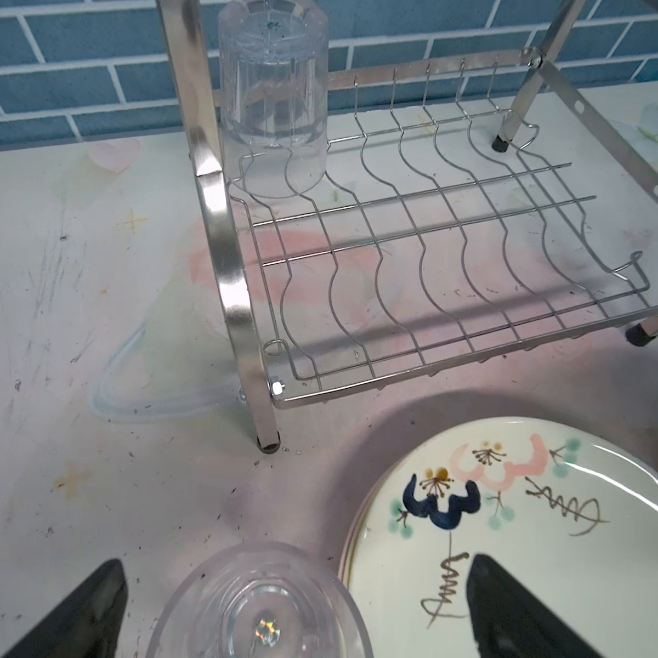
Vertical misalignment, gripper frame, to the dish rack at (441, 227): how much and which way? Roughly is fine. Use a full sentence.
In the gripper frame, the vertical correction needed to align with the dish rack is 36 mm up.
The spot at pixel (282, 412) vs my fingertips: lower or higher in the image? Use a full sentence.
In the image, the spot at pixel (282, 412) appears higher than the fingertips.
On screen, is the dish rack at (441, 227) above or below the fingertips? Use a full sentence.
In the shot, the dish rack at (441, 227) is above the fingertips.
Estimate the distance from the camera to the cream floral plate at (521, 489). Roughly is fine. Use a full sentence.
Seen from the camera, the cream floral plate at (521, 489) lies at a depth of 215 mm.
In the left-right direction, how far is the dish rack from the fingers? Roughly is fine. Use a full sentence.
For the fingers to line up with the dish rack, the hand should shift 142 mm right.
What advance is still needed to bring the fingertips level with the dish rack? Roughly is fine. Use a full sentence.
In the pointing direction, the distance still to close between the jaws and the dish rack is 296 mm.
